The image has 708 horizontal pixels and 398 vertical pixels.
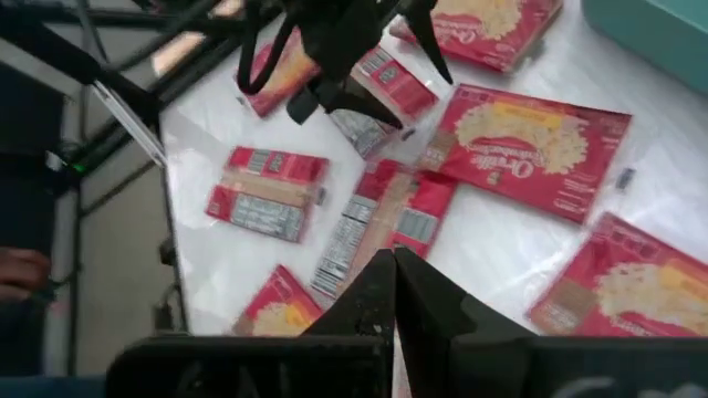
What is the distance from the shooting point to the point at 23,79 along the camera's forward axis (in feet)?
8.636

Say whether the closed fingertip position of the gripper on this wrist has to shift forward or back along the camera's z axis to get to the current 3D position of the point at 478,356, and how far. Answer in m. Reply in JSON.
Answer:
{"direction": "back", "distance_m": 0.061}

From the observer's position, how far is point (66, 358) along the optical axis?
1.870 metres

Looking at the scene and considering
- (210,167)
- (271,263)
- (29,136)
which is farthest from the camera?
(29,136)

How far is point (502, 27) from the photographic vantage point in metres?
0.374

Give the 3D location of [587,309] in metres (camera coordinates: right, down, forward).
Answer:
(0.175, 0.081, 0.266)

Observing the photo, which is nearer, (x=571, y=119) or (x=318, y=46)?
(x=318, y=46)

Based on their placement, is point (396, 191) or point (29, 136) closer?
point (396, 191)

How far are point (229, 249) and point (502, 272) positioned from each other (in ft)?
1.051

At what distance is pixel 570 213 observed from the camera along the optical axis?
292 millimetres

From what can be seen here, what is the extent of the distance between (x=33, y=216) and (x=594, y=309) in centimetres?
290.2

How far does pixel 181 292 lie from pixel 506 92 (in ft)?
1.485

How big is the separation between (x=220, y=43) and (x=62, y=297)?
2.242 metres

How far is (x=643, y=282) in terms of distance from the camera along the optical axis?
25.4cm

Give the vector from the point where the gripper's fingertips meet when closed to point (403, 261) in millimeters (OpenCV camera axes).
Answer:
(2, -3, -16)

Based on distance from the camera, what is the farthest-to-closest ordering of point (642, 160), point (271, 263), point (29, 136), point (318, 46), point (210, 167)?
point (29, 136)
point (210, 167)
point (271, 263)
point (642, 160)
point (318, 46)

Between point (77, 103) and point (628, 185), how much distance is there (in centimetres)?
354.4

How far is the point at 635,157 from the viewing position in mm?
293

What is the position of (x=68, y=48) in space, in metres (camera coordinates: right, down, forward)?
(-0.406, -0.217, 0.501)

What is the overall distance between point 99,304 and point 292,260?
2061mm

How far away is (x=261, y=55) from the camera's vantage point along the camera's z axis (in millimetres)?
537

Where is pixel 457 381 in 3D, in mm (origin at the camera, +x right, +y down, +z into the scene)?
(16, 28, 56)

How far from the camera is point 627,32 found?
0.989 ft

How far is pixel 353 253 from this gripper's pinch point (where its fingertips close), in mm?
256

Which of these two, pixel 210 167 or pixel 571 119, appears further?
pixel 210 167

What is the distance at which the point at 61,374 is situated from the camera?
1829 mm

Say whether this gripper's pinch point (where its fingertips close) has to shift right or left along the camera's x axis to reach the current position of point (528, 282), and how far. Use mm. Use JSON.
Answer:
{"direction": "right", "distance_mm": 134}
